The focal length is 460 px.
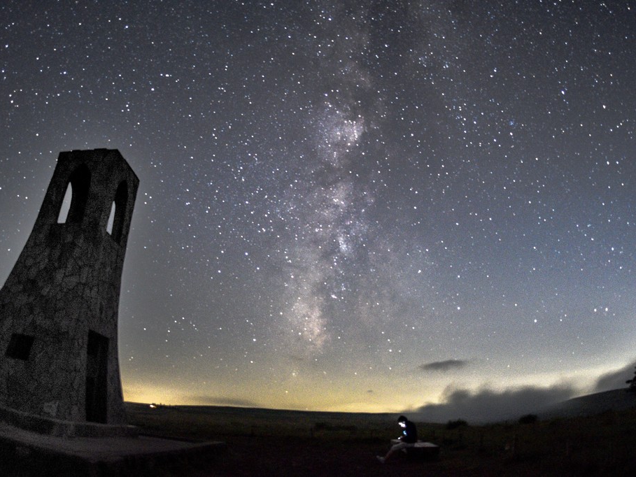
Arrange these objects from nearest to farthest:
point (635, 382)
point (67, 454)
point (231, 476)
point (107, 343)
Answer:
1. point (67, 454)
2. point (231, 476)
3. point (107, 343)
4. point (635, 382)

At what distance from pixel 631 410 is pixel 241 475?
71.0 feet

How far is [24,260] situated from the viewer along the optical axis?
1196 centimetres

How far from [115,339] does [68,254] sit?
3334 mm

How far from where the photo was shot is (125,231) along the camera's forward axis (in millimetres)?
14774

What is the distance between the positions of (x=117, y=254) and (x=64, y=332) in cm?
348

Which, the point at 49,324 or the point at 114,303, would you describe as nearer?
the point at 49,324

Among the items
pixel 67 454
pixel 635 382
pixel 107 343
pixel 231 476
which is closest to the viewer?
pixel 67 454

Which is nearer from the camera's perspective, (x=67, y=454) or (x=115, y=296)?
(x=67, y=454)

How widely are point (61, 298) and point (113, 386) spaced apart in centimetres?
349

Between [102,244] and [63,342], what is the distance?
2920mm

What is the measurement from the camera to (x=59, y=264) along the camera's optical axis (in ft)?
38.5

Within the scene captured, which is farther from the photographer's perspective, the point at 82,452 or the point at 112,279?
the point at 112,279

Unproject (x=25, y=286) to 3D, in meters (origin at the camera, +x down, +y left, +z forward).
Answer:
(1.19, 7.26, 11.57)

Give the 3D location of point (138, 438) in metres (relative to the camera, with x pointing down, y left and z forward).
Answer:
(5.37, 4.83, 12.50)

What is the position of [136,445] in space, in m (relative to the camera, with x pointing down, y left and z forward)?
(4.42, 3.86, 9.91)

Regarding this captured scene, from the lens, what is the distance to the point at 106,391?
509 inches

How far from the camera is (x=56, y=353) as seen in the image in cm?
1079

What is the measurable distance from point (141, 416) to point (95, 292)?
56.3 meters

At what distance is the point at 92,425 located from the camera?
1035cm

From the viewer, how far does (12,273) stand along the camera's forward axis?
39.0 feet

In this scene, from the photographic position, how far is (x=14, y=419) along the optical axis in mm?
9391

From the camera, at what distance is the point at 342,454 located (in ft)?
54.3
